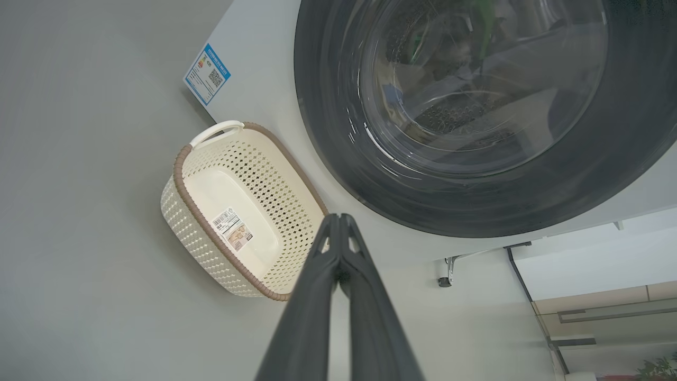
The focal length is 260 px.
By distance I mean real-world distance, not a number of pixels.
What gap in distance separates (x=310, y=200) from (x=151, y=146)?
312 millimetres

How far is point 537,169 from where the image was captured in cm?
35.7

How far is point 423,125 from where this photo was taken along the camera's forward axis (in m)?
0.42

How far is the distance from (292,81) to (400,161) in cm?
22.9

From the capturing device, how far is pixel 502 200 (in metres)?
0.39

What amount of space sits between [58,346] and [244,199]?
1.133 feet

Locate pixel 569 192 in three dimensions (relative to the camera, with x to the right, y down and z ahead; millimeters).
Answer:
(316, 11, 340)

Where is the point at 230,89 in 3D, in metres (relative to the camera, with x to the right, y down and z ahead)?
(-0.204, -0.182, 0.496)

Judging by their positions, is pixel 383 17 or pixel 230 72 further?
pixel 230 72

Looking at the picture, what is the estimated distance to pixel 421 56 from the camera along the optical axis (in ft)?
1.23

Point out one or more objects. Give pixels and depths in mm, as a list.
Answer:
- door (476, 211): 404 mm

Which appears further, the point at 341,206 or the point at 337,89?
the point at 341,206

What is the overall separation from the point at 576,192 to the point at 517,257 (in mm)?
3094

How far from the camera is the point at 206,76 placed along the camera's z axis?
1.651ft

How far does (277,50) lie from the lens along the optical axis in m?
0.42

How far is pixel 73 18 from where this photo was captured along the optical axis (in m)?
0.44

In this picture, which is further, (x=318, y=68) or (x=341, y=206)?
(x=341, y=206)

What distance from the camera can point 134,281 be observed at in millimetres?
375
